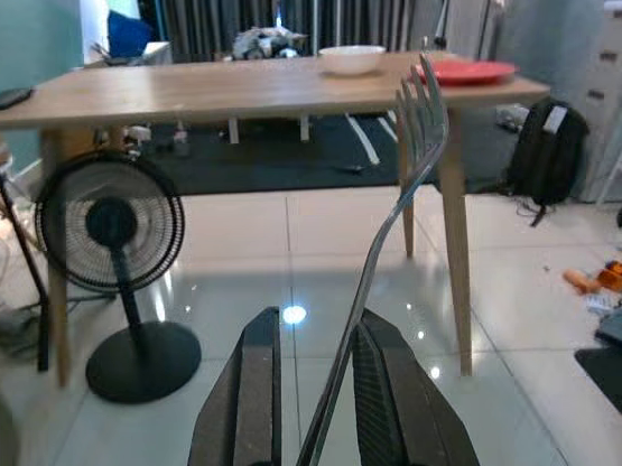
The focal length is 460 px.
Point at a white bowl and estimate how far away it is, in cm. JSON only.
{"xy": [351, 59], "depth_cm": 93.2}
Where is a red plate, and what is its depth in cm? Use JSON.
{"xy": [464, 71], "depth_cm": 84.6}
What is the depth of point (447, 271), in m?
1.474
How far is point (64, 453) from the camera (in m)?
0.953
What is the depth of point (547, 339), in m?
1.178
